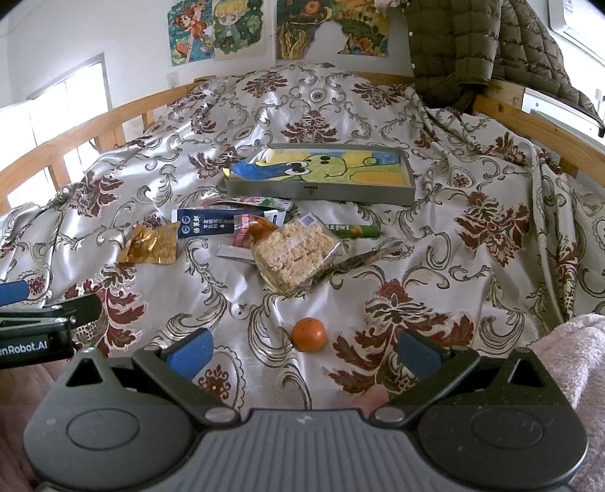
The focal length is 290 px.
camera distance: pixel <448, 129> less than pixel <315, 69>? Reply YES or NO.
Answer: YES
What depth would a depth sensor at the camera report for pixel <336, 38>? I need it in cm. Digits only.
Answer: 111.3
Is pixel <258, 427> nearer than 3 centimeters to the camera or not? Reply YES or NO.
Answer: NO
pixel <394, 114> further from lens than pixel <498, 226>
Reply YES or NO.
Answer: YES
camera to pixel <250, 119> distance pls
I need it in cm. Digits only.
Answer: 82.1
